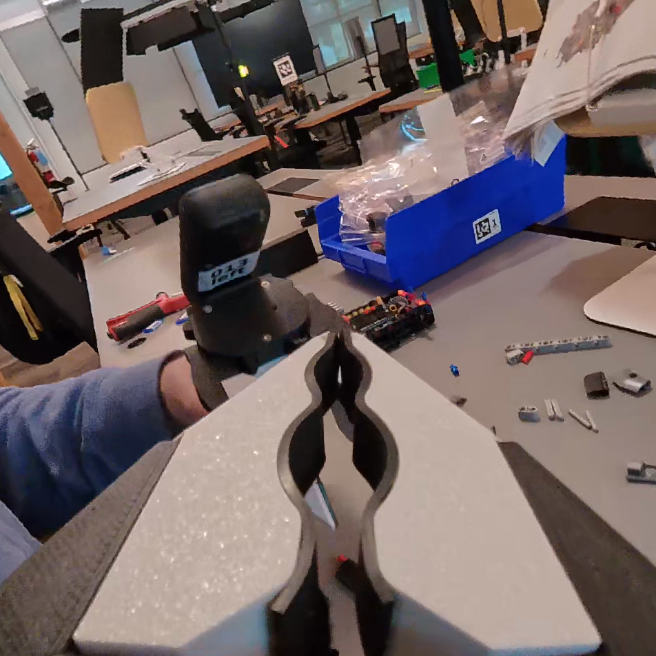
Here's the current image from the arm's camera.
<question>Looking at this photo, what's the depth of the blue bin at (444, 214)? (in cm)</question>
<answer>about 68.8cm</answer>
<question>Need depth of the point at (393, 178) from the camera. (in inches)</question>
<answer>about 30.7in</answer>
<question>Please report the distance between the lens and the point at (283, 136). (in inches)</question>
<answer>about 194.7in</answer>
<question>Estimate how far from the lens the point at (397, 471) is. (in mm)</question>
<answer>about 87mm</answer>
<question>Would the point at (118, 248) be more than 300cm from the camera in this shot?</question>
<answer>no</answer>
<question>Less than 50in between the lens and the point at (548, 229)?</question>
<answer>yes</answer>
